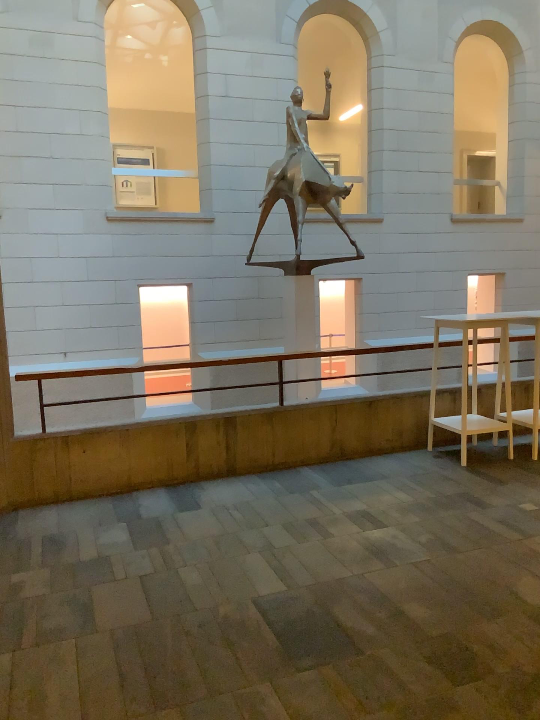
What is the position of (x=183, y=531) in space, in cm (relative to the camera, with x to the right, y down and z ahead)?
(-53, 110, 367)

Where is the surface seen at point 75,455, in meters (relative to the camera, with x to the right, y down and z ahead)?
(-1.40, 0.75, 4.32)

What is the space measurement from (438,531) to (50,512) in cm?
255

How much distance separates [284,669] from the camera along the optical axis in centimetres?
235

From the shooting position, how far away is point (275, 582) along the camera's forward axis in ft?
9.95

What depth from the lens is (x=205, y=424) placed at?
4711 mm

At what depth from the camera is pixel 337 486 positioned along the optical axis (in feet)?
14.4

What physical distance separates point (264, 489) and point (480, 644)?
2.14m

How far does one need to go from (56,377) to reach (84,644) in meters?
2.16

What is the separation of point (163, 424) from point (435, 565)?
2281 mm

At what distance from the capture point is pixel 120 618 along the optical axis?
2742 millimetres

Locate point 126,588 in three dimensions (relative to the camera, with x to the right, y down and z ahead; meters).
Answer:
(-0.72, 1.19, 3.02)

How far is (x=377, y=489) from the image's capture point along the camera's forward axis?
4.30m

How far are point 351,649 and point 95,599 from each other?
1.27 m

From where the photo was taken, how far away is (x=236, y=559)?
3287 millimetres

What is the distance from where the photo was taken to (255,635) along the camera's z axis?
8.44 feet

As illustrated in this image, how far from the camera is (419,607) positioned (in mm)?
2762
